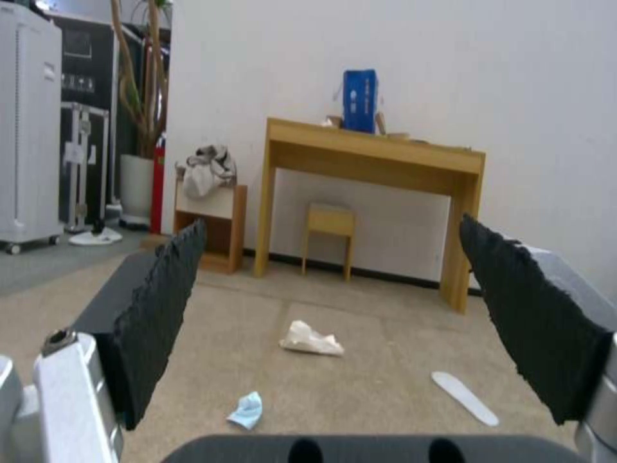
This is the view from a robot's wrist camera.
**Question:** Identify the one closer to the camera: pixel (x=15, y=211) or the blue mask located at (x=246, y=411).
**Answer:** I'd say the blue mask located at (x=246, y=411).

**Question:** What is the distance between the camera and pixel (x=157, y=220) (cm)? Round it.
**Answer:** The camera is 268 centimeters from pixel (x=157, y=220).

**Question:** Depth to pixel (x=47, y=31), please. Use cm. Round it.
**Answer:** It's 186 centimeters away.

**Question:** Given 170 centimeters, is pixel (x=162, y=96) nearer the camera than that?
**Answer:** no

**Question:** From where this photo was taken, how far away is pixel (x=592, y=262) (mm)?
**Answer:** Estimated at 2362 millimeters.

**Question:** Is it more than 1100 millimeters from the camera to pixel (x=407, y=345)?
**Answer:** yes

